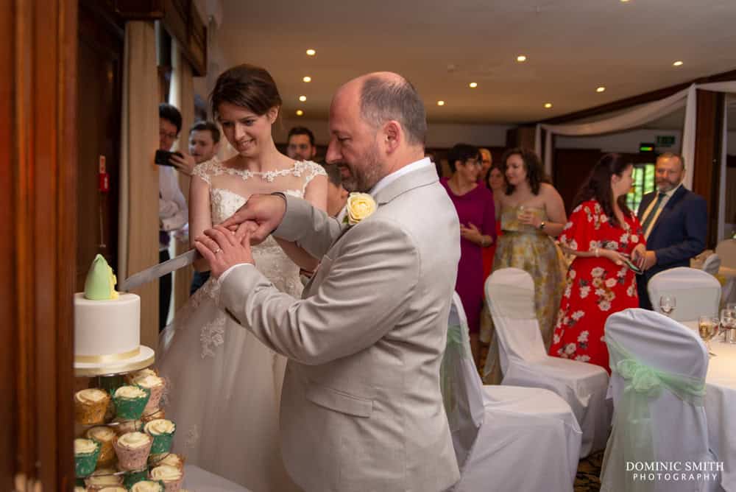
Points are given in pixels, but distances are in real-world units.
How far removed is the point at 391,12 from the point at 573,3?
61.4 inches

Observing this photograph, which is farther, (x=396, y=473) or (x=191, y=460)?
(x=191, y=460)

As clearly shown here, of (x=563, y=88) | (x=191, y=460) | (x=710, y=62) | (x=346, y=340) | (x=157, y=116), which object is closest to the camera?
(x=346, y=340)

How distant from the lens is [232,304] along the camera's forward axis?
1.37 m

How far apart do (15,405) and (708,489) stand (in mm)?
2304

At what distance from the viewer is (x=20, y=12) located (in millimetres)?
699

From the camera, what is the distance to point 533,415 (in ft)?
9.21

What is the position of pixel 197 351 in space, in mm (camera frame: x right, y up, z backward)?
(-550, -341, -2168)

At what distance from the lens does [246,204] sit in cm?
161

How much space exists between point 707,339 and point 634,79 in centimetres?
716

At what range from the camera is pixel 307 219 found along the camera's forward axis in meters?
1.75

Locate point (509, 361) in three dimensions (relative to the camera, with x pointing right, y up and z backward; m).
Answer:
(0.78, -0.64, -3.71)

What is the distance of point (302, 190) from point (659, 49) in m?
6.29

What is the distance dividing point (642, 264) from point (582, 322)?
50 centimetres

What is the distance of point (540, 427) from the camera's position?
280 centimetres

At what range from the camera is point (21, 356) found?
734 millimetres

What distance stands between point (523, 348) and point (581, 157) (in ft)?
38.7

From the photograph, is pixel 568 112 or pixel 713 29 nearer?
pixel 713 29

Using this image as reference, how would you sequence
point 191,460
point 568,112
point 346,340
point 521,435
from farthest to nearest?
point 568,112
point 521,435
point 191,460
point 346,340

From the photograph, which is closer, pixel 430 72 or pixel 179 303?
pixel 179 303

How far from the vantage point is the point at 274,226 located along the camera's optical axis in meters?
1.66

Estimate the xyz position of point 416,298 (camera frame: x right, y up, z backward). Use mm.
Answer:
(98, -107, -1362)

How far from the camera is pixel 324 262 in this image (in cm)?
149
